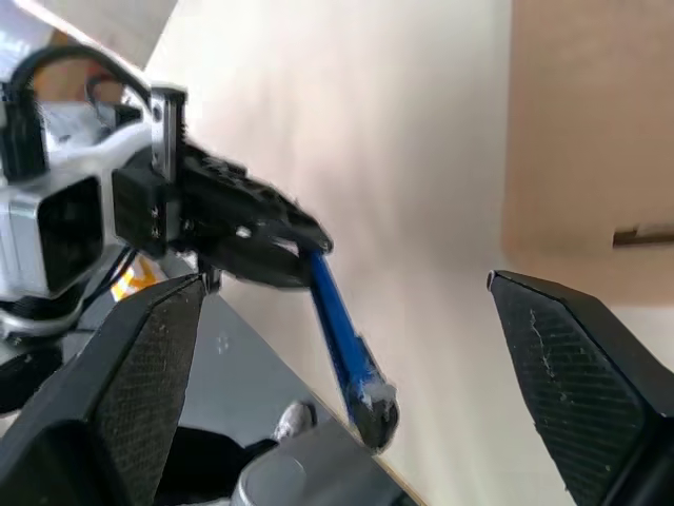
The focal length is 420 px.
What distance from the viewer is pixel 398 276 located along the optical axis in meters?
0.212

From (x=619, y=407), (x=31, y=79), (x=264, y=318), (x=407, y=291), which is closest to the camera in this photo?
(x=619, y=407)

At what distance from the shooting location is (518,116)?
19.3 centimetres

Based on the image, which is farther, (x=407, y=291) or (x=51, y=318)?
(x=51, y=318)

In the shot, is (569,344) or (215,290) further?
(215,290)

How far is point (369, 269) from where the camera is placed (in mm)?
227

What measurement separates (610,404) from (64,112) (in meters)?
0.272

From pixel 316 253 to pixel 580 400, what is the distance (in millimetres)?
119

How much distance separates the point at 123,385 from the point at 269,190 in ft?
0.431

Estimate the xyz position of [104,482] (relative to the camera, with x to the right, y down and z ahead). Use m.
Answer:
(-0.032, 0.033, 0.058)

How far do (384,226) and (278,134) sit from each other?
0.152 m

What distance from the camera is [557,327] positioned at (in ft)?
0.242

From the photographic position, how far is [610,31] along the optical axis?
173 millimetres

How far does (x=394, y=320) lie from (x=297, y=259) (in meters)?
0.063

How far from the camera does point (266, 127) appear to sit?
1.151ft

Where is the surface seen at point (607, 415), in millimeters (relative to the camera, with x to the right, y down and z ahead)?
(42, 25, 61)

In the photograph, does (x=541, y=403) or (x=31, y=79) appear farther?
(x=31, y=79)

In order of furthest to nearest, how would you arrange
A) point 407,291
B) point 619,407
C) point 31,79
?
point 407,291 > point 31,79 > point 619,407

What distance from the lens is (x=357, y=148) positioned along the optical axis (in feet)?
0.871

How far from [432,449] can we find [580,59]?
0.593 ft

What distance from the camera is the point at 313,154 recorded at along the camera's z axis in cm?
29.6

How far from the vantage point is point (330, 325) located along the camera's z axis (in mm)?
133

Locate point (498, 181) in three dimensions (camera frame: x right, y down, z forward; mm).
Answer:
(77, -32, 189)
